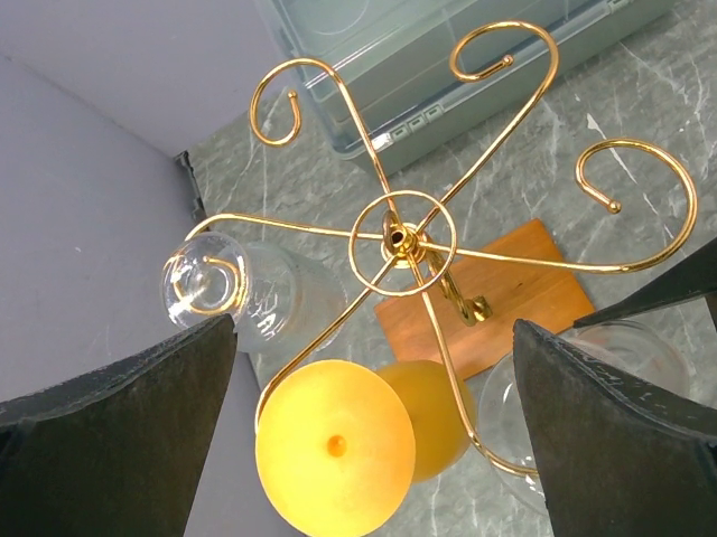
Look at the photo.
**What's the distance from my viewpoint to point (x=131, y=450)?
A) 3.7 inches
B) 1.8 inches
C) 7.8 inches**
A

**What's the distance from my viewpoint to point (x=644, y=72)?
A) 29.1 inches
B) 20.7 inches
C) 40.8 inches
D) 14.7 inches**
B

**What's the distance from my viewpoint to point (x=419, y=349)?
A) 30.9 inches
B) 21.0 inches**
B

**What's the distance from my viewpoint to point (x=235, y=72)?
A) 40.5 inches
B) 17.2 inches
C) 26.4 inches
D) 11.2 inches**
C

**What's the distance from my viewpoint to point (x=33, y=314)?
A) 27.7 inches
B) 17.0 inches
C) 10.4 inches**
B

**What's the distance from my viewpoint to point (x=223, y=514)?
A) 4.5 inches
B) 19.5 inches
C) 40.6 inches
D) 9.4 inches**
B

